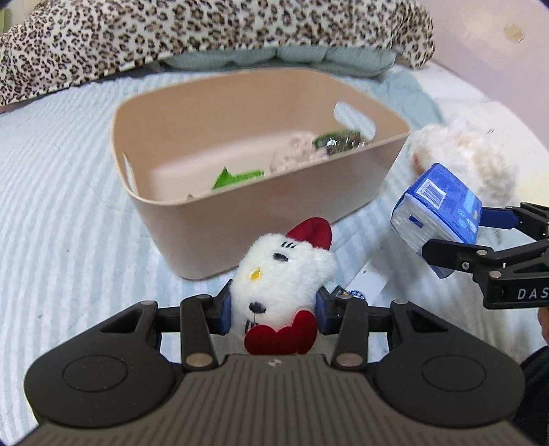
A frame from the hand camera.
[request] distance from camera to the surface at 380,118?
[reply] 28.8 centimeters
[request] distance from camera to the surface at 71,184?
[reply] 26.5 centimeters
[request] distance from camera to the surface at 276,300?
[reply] 11.5 centimeters
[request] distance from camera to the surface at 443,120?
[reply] 53.0 centimeters
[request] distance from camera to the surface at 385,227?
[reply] 30.1 centimeters
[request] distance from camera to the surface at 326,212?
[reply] 24.9 centimeters
